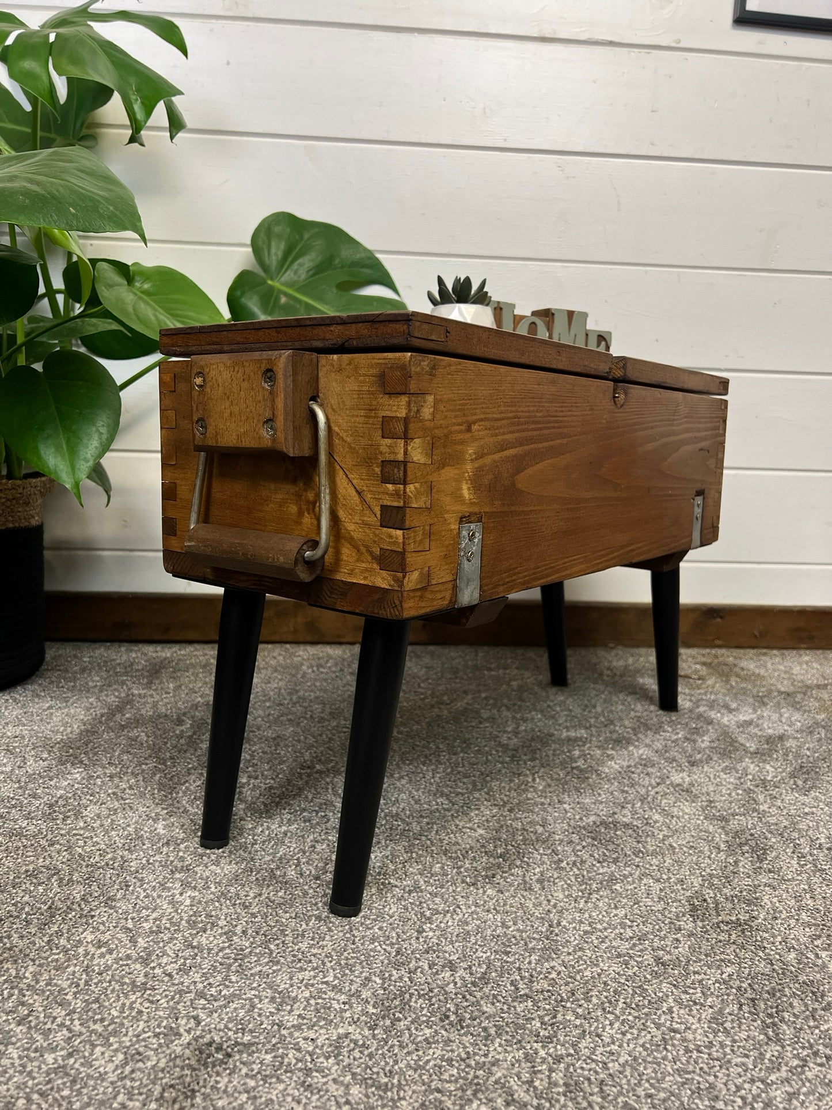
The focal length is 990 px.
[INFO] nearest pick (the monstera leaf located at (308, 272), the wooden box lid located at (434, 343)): The wooden box lid.
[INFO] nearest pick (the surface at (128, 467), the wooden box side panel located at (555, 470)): The wooden box side panel located at (555, 470).
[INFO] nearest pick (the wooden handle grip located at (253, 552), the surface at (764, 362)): The wooden handle grip located at (253, 552).
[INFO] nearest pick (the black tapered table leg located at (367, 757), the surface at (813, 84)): The black tapered table leg located at (367, 757).
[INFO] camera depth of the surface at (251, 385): 96.9 cm.
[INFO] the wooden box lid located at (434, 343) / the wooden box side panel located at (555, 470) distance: 27.2 cm.
